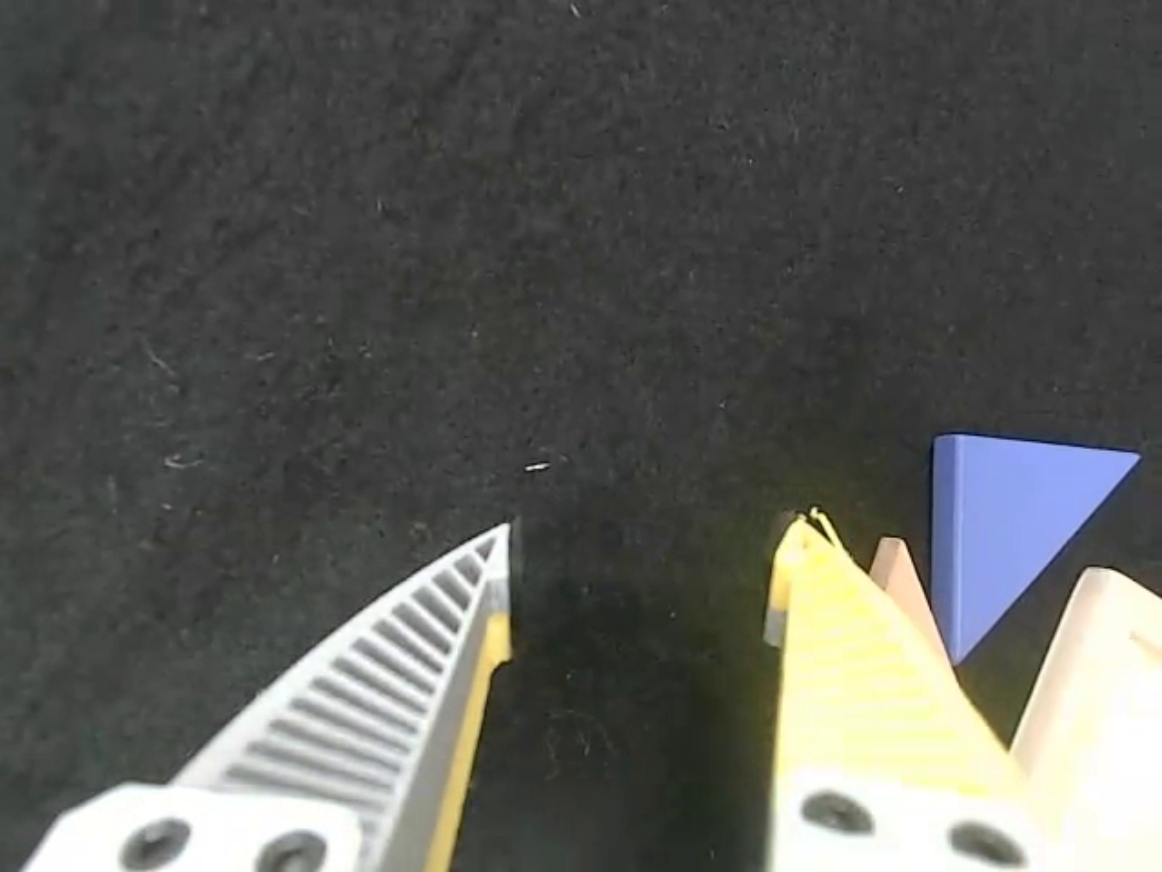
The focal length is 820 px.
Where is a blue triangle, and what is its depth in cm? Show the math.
Pixel: (1008, 518)
Edge pixels: (932, 460), (1050, 562)
Size in the image = √((1050 - 932)² + (562 - 460)²) = 156 px
Real size ≈ 3.2 cm
Distance from the camera = focal length × real size / size in the image = 820 × 3.2 / 156 = 16.8 cm
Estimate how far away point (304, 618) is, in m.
0.146
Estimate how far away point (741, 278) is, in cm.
17.1
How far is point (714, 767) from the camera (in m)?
0.161
